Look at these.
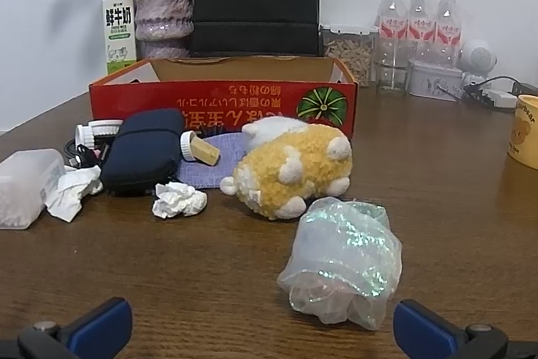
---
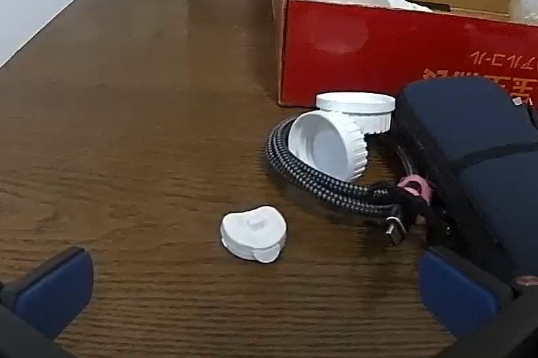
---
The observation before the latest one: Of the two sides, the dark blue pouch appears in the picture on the left.
